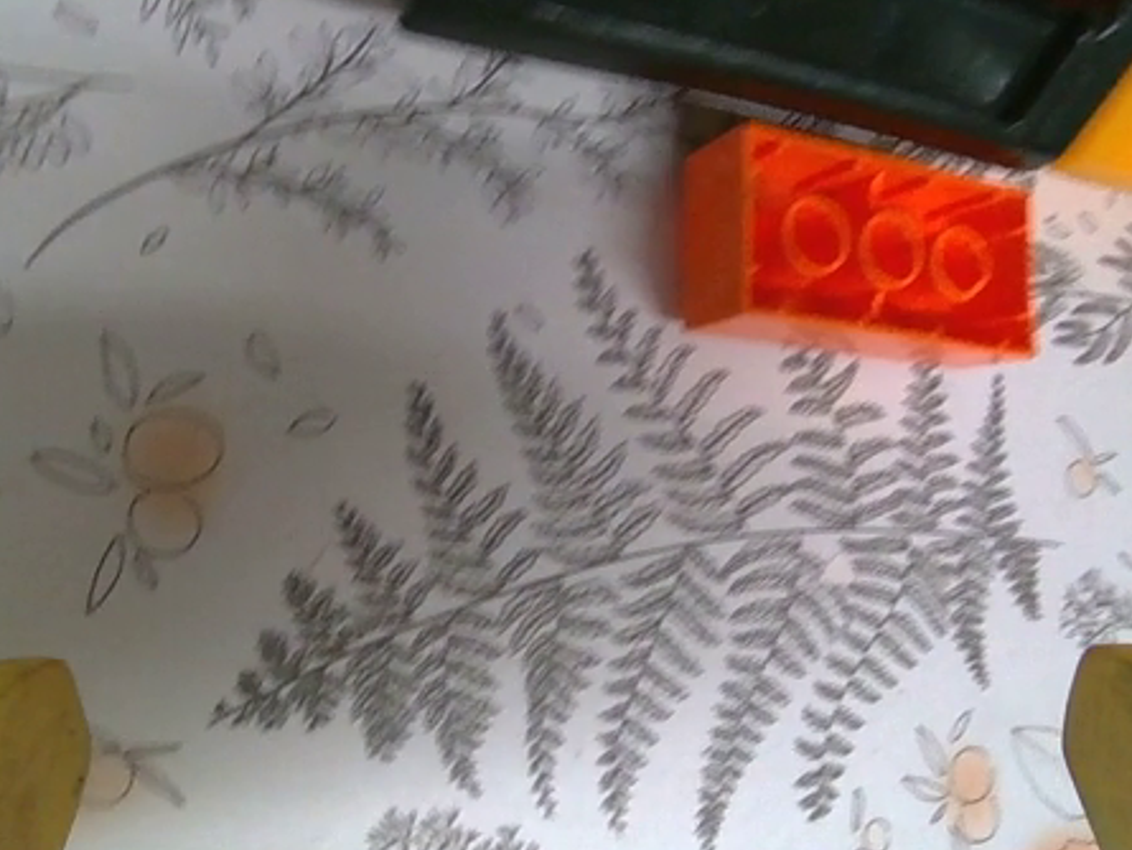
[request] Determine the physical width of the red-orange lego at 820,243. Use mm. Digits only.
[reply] 33
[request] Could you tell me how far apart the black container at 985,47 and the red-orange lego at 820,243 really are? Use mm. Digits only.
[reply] 40
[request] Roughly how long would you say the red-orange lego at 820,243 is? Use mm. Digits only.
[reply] 65
